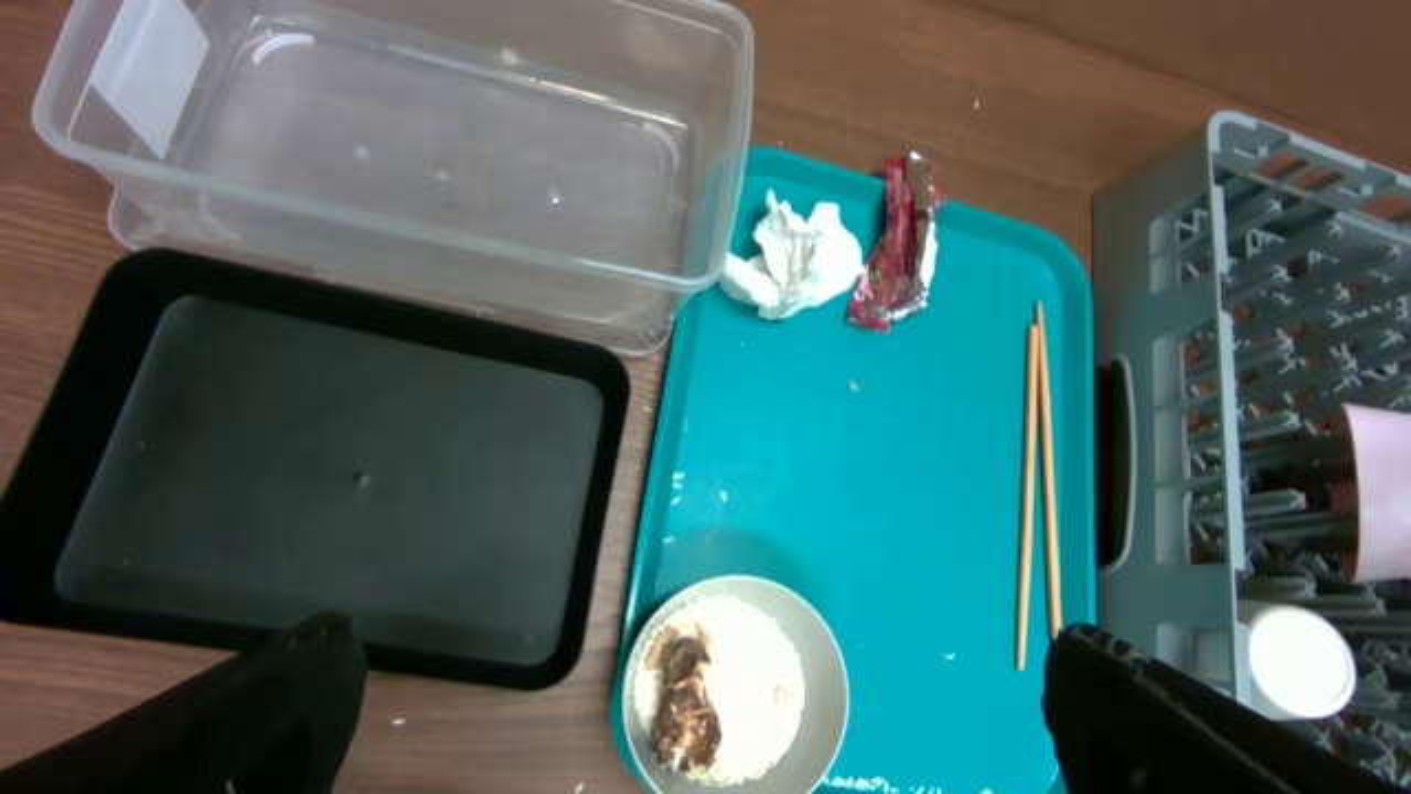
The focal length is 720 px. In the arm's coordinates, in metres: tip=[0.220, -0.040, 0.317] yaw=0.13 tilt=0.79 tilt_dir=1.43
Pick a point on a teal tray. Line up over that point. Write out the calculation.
Teal tray: at (834, 484)
Where the gripper would land: (551, 623)
Gap right in the picture ≈ 0.171 m
Gap up in the picture ≈ 0.087 m
Picture right, in the arm's axes = (cos(yaw), sin(yaw)) = (cos(0.13), sin(0.13)) = (0.992, 0.130)
Picture up, in the arm's axes = (-sin(yaw), cos(yaw)) = (-0.130, 0.992)
Move = gap right × picture right + gap up × picture up = 0.171 × (0.992, 0.130) + 0.087 × (-0.130, 0.992) = (0.158, 0.109) m
New position = tip + move = (0.220, -0.040) + (0.158, 0.109) = (0.378, 0.069) m
Length of the move = √(0.158² + 0.109²) = 0.192 m
Lined up before the move (within 0.02 m)? 0.192 ≥ 0.02, so no
